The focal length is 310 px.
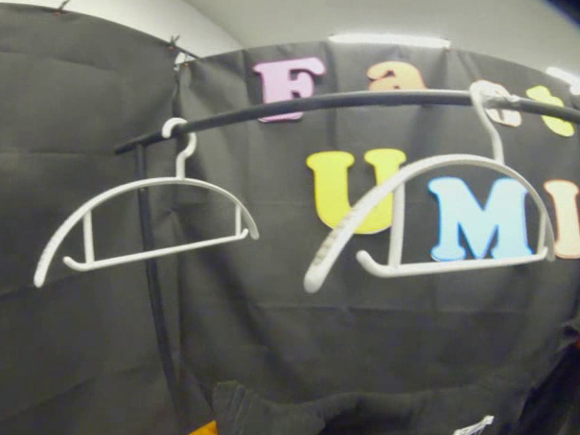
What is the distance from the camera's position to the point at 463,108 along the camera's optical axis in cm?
93.2

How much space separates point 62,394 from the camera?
1.734ft

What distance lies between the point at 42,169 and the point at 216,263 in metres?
0.680

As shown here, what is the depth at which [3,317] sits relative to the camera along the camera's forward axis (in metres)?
0.443

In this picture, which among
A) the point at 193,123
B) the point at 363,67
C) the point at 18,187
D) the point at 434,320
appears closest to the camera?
the point at 193,123

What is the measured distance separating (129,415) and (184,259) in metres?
0.684

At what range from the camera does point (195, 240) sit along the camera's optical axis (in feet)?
3.508

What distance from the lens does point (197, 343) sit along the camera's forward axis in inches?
40.75

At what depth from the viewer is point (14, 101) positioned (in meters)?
0.519

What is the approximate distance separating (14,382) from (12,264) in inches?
14.01

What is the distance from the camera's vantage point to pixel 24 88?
0.542 metres

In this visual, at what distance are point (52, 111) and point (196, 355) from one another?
3.650 ft

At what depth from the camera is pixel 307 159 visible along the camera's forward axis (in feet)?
3.472

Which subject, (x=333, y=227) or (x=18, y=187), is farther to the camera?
(x=333, y=227)

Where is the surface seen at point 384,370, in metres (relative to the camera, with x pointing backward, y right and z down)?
(-0.882, 0.348, 0.561)

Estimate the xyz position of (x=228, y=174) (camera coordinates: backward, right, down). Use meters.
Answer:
(-1.075, -0.214, -0.177)

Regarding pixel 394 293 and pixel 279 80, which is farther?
pixel 279 80

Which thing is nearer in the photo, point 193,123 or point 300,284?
point 193,123

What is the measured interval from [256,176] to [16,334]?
940 mm

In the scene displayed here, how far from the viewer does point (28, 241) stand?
0.547 m

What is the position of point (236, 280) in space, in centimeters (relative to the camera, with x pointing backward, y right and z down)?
(-103.3, -18.5, 24.8)

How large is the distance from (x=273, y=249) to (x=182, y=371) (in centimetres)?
65.2

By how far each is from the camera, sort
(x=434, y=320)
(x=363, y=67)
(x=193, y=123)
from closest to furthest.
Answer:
(x=193, y=123)
(x=434, y=320)
(x=363, y=67)
